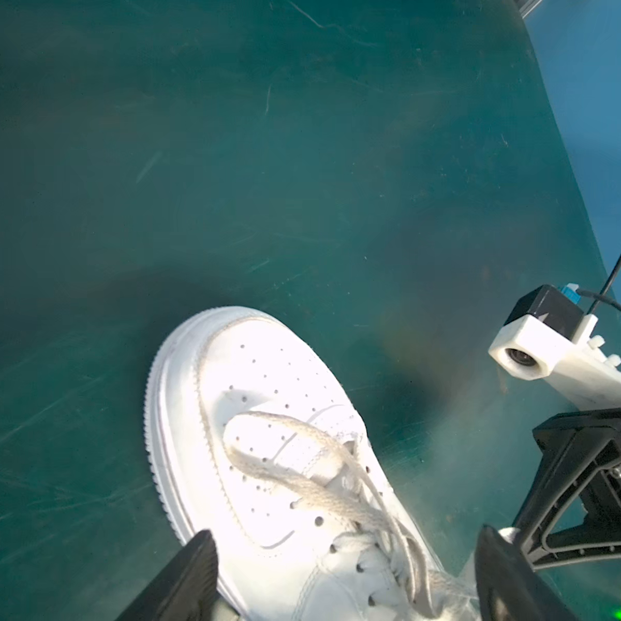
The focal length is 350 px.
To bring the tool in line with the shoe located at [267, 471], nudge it left.
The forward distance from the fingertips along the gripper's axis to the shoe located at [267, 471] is 0.051 m.
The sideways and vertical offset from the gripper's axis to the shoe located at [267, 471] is 0.033 m to the left and 0.033 m down.
